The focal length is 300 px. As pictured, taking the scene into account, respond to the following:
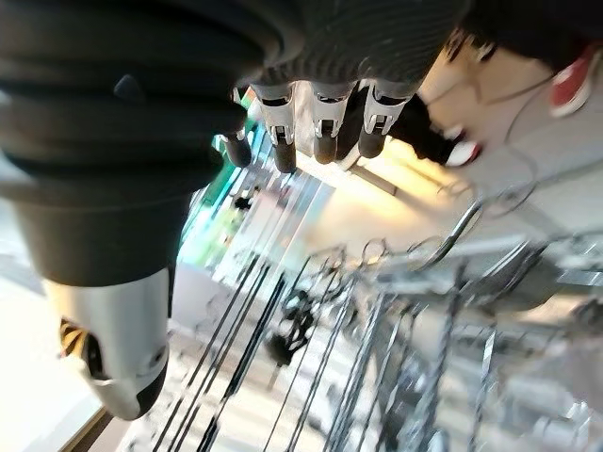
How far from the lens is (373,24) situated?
0.07 metres

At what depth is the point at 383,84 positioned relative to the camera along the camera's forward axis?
0.10m

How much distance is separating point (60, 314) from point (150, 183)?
0.05 m

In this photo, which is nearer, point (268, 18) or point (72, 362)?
point (268, 18)

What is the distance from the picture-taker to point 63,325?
0.08m

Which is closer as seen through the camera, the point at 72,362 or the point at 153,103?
the point at 153,103

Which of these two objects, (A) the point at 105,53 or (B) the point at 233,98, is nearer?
(A) the point at 105,53

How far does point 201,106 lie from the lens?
0.06 m

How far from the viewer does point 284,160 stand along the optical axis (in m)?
0.18

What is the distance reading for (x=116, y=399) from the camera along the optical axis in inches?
4.08

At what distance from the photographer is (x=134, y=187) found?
6.0 cm

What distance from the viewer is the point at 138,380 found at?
0.10 m

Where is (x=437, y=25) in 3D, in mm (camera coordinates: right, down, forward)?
(37, -53, 73)

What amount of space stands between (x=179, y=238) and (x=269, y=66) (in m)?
0.05

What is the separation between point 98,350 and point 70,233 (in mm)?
46

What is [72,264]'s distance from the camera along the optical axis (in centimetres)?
6.8

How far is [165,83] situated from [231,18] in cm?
1.7

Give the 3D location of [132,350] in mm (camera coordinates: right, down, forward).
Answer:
(-50, 35, 96)

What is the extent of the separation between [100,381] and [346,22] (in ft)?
0.41

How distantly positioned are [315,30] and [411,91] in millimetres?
53

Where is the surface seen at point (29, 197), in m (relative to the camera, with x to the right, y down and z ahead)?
(-0.049, -0.008, 0.057)
